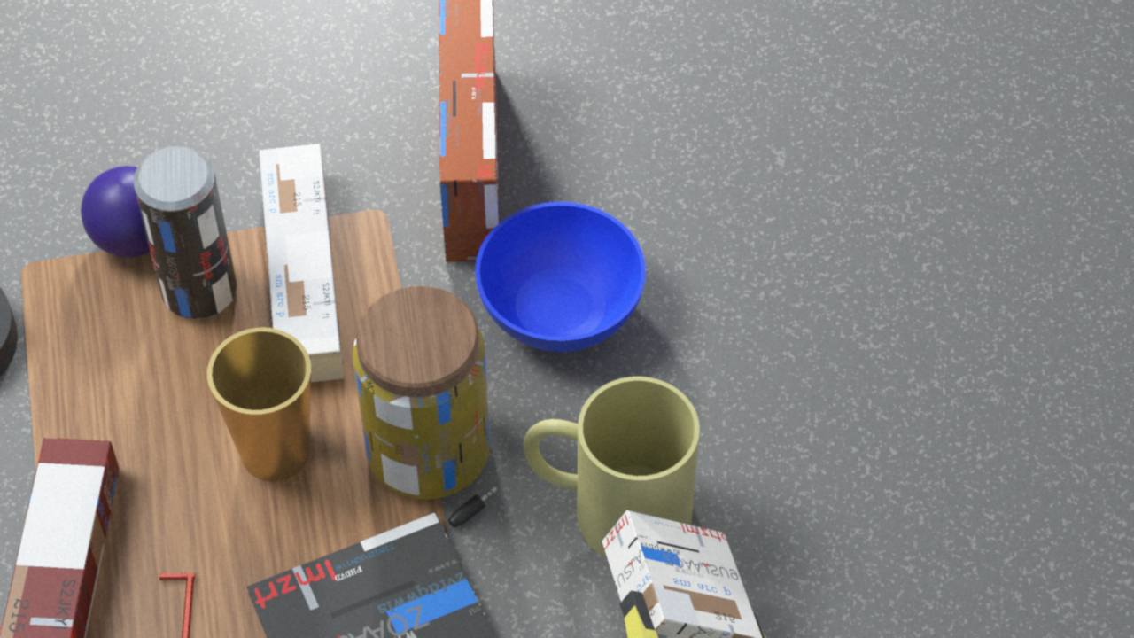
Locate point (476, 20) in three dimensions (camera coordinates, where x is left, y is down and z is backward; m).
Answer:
(0.065, -0.212, -1.661)

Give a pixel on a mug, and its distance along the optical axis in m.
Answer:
(626,444), 1.536 m

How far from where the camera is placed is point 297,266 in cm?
161.1

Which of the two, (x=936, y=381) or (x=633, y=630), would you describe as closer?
(x=633, y=630)

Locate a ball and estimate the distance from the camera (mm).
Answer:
[114, 213], 1610 mm

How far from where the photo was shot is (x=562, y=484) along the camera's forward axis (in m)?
1.524

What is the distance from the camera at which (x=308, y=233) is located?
5.338 feet

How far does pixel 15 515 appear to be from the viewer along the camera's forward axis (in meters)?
1.542

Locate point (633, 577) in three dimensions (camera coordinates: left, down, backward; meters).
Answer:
(-0.040, 0.155, -1.403)

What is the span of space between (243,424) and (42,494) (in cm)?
14.2

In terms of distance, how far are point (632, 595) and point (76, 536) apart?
0.368 meters

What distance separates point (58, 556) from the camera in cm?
148.2

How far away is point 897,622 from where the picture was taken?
1498 mm

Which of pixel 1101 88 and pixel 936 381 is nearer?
pixel 936 381

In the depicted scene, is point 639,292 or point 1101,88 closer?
point 639,292

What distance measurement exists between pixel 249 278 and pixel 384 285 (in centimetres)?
9.6

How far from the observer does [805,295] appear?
1642 millimetres

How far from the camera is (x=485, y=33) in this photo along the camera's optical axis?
1.655m

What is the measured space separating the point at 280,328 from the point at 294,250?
6.5 cm
